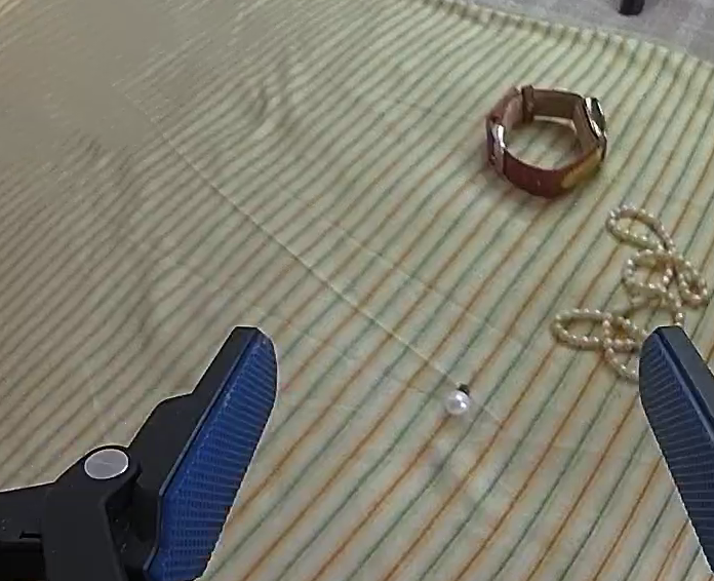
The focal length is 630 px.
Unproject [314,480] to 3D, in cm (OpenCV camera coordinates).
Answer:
(-1.6, 6.7, 21.7)

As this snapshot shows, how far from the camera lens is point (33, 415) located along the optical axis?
24.9 cm

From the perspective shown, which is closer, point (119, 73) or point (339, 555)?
point (339, 555)

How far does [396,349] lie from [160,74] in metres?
0.248

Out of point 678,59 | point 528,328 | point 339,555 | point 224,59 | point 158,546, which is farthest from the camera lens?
point 224,59

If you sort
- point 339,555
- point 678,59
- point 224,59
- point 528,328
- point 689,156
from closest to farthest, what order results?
point 339,555 → point 528,328 → point 689,156 → point 678,59 → point 224,59

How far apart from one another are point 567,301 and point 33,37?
0.439m

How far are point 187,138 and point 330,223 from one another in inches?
4.26

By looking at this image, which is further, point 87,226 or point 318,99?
point 318,99

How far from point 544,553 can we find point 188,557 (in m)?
0.145

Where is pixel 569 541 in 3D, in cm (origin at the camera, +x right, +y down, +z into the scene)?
(6.6, 8.5, 18.9)

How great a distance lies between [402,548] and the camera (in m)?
0.198

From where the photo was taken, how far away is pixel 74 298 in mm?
282

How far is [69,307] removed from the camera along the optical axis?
0.280 metres

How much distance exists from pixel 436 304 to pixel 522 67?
15.9 cm

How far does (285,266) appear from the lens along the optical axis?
0.892ft

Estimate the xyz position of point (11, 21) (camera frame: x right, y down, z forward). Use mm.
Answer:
(-306, -209, 449)

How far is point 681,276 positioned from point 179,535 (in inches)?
8.67

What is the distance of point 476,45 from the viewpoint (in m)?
0.344

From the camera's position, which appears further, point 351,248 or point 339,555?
point 351,248

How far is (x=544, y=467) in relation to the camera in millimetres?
205

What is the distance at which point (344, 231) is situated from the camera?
278 millimetres

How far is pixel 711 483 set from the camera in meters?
0.076
